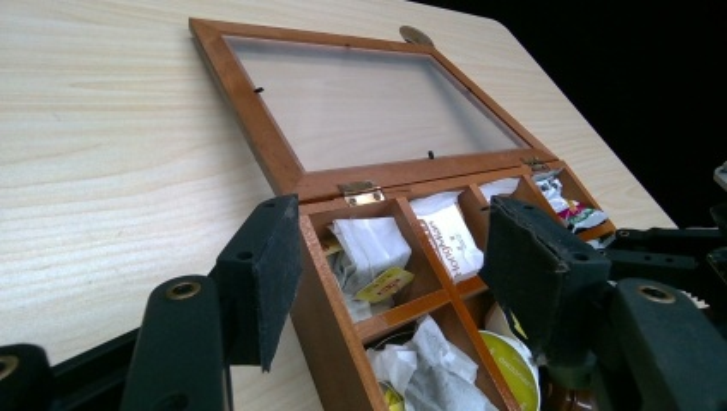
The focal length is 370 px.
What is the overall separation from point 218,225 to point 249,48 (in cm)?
16.0

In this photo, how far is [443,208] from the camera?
0.800 ft

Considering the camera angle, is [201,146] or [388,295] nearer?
[388,295]

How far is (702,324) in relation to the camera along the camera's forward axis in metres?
0.057

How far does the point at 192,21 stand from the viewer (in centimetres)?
27.5

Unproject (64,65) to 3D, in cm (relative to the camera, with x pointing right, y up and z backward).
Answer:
(-18.3, 8.6, -22.5)

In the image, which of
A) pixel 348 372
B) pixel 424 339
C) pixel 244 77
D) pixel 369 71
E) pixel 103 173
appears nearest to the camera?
pixel 348 372

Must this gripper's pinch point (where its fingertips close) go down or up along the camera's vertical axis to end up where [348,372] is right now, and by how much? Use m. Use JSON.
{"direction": "down", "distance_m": 0.062}

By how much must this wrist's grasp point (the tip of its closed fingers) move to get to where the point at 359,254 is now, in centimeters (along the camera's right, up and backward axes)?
(-1.2, -1.6, -6.9)

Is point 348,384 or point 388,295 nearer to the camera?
point 348,384

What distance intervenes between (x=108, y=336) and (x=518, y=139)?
1.074ft

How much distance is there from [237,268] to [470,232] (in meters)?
0.201

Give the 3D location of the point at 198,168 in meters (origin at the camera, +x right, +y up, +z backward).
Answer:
(-0.101, 0.023, -0.226)

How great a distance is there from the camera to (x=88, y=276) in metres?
0.172

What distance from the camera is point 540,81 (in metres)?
0.550

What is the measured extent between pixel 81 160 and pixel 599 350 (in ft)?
0.790

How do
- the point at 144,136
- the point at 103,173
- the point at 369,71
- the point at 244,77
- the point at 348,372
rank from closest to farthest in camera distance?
1. the point at 348,372
2. the point at 103,173
3. the point at 144,136
4. the point at 244,77
5. the point at 369,71

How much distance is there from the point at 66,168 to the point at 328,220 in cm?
14.0

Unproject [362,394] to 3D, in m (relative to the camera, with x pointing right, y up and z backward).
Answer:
(0.000, -0.076, -0.148)

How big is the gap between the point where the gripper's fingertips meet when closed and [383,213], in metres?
0.099

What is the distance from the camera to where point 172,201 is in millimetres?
208

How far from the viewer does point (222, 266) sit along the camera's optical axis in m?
0.069

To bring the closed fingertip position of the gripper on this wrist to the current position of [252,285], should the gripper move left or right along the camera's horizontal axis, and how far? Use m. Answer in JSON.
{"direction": "left", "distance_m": 0.030}

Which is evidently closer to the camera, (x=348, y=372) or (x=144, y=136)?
(x=348, y=372)

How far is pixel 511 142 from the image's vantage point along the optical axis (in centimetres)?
36.5

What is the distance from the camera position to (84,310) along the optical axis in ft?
0.538

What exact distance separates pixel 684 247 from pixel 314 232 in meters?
0.216
